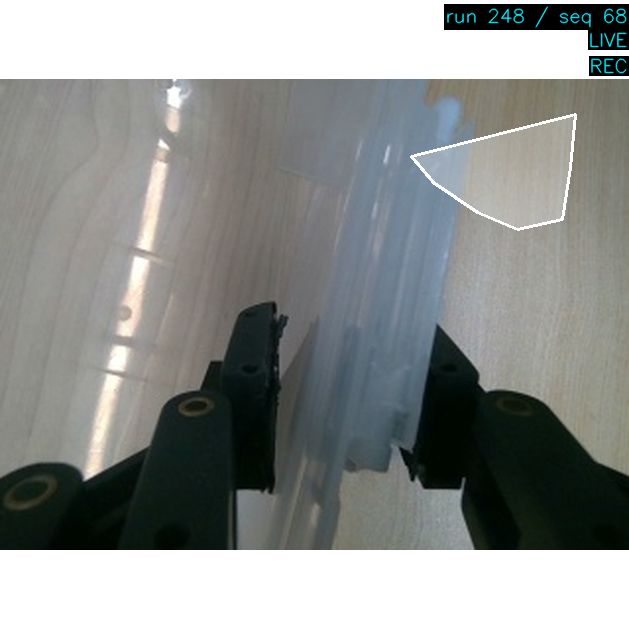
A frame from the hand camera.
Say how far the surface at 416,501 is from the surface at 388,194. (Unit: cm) 12.7
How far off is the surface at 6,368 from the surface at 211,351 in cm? 6.9
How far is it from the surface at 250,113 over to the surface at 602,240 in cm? 15.9
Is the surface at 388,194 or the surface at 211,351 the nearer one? surface at 388,194
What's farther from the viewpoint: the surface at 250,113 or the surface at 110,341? surface at 250,113
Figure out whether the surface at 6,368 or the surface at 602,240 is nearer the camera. surface at 6,368
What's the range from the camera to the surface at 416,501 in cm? 16.0
